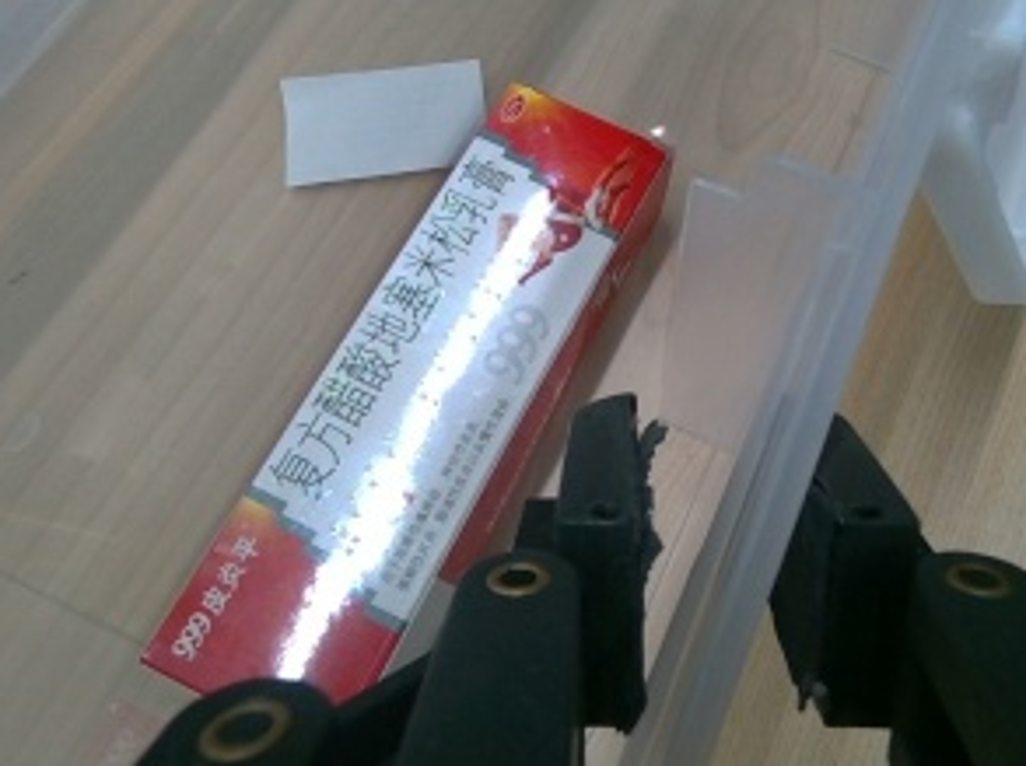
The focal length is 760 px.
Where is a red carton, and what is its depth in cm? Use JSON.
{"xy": [362, 515], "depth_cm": 14.2}
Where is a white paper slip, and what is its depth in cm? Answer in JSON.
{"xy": [383, 124], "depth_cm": 19.8}
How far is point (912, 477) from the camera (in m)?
0.172
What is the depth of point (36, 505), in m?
0.168
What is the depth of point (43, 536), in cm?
16.7
